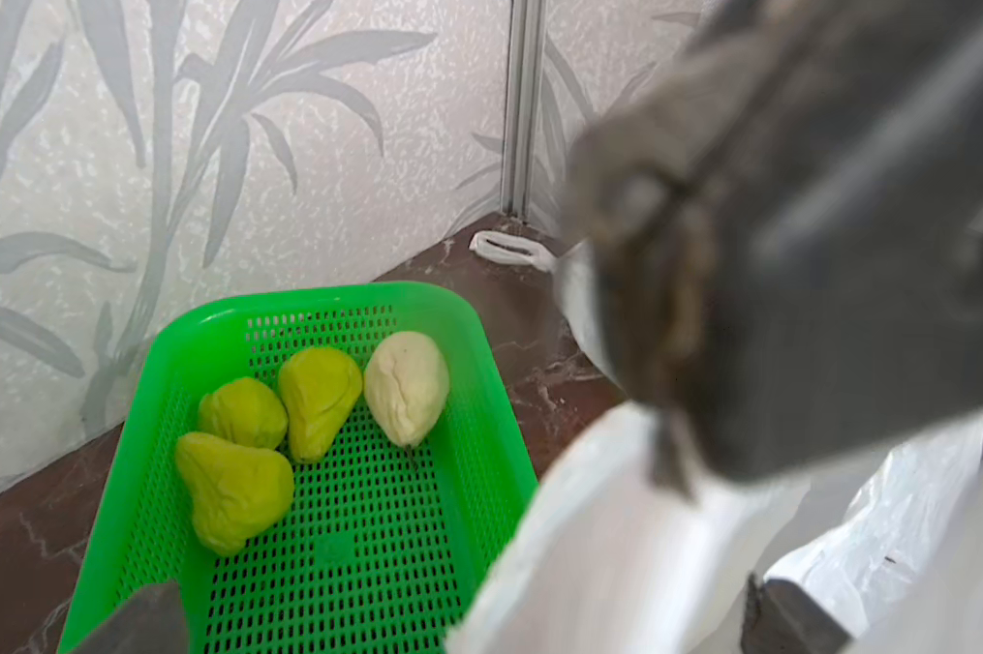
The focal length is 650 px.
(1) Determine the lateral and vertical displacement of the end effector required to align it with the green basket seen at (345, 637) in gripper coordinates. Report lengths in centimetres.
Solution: Left: 7.9 cm, then down: 32.4 cm.
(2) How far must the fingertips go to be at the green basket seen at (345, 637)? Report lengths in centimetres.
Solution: Approx. 39.7 cm.
